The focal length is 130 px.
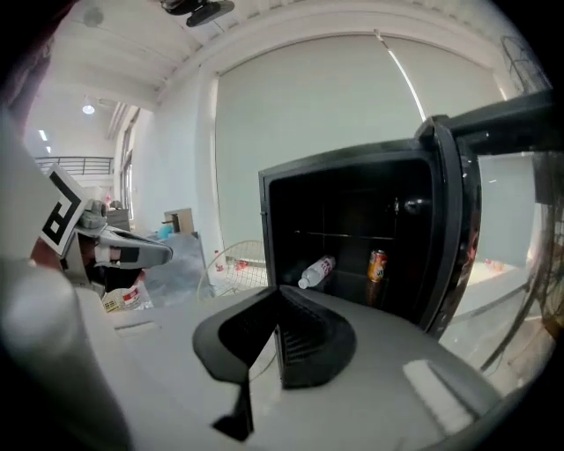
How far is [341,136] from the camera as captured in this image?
0.708 meters

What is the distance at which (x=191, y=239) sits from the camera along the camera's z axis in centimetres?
98.6

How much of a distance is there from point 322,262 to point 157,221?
1.731 m

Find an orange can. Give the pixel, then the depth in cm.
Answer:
[376,263], 39.0 cm

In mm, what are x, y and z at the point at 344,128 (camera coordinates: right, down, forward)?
(398, -582, 690)

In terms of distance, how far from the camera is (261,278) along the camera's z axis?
40.82 inches

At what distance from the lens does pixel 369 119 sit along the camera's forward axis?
613 mm

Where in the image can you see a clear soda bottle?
[316,271]

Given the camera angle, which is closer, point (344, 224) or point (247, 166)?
point (344, 224)

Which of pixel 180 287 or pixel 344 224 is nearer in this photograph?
pixel 344 224

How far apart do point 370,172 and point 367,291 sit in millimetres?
384

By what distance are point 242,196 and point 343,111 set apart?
3.097 ft

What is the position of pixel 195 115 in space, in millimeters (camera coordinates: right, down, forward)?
(-771, -957, 902)

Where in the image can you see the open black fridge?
(352, 203)

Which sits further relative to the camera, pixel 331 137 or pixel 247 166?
pixel 247 166

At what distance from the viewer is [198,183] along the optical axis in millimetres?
999

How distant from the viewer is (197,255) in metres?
1.030

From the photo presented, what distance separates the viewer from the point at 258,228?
105.8cm

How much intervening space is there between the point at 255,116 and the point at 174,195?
1026 millimetres

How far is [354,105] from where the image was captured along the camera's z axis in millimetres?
624
